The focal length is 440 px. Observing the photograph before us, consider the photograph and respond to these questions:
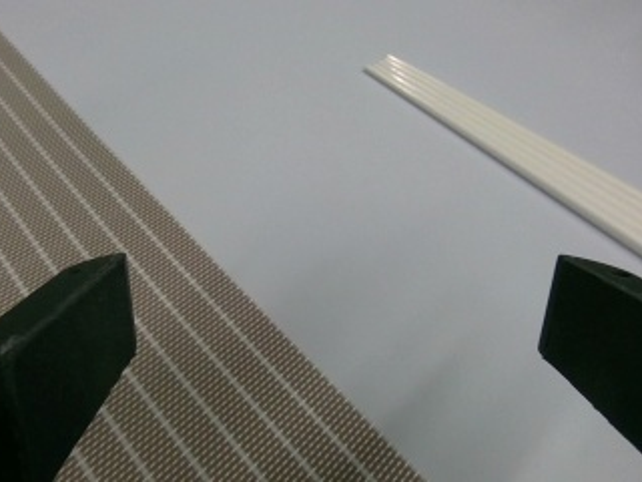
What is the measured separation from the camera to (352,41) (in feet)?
0.908

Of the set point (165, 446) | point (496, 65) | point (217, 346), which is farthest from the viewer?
point (496, 65)

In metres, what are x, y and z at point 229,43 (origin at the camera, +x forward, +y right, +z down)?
(0.264, -0.056, -0.122)

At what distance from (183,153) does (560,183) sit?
0.186 meters

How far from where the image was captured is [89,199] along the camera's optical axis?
188mm

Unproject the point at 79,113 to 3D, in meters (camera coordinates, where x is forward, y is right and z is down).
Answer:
(0.219, -0.126, -0.066)

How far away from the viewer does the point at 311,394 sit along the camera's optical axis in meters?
0.152

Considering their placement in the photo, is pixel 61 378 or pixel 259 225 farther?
pixel 259 225

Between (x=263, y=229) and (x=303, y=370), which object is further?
(x=263, y=229)

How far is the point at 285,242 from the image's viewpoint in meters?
0.188

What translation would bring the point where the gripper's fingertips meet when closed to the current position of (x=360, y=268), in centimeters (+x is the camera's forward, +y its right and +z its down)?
(7.0, 1.2, 0.4)

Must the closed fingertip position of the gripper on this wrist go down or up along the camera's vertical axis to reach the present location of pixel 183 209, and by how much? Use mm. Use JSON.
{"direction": "up", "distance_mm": 21}

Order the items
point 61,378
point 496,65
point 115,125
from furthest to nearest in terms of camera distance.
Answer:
point 496,65, point 115,125, point 61,378

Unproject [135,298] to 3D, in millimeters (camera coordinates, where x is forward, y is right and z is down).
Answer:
(165, -72, 22)

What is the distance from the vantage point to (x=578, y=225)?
20.9 centimetres

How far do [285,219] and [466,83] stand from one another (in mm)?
149

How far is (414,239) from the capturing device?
0.640 ft

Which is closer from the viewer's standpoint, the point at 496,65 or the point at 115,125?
the point at 115,125

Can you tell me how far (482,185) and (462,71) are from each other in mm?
92

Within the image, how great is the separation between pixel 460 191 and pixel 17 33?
272 mm

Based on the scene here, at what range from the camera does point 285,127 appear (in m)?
0.227

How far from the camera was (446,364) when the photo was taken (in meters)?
0.165

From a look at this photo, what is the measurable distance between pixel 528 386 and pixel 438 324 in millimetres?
38

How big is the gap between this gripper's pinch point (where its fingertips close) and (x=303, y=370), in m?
0.059

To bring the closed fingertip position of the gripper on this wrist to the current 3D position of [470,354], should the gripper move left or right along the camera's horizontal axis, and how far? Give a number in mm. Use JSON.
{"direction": "right", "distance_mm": 53}

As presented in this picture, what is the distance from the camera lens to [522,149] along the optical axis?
23.0 cm

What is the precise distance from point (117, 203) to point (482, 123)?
0.190 metres
